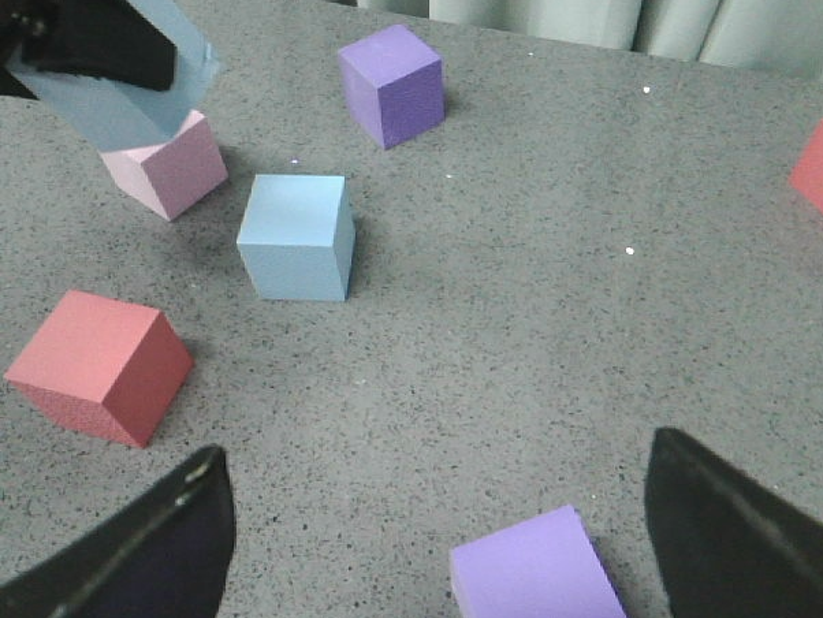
Does the purple cube at pixel 390,70 lie left or right of the jaws?
Answer:
left
Please estimate how far the purple cube at pixel 390,70 lies ahead of the gripper tips along its pointing axis. Measure in millimeters. No need to be exact. Number only.
Answer:
439
